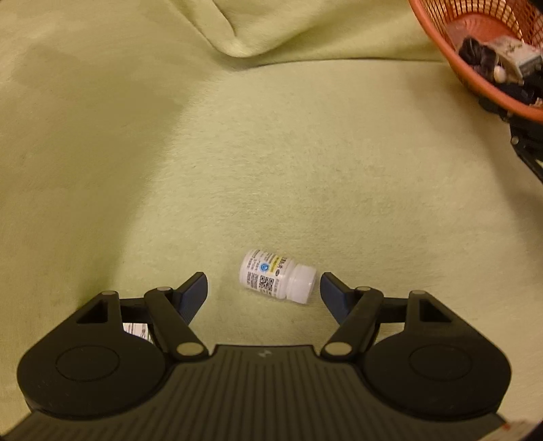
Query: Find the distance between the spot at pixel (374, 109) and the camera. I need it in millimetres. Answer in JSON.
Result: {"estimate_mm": 246}
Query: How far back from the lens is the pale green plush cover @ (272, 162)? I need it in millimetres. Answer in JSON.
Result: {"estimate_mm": 241}
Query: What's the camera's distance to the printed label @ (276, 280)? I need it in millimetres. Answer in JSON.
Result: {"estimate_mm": 153}
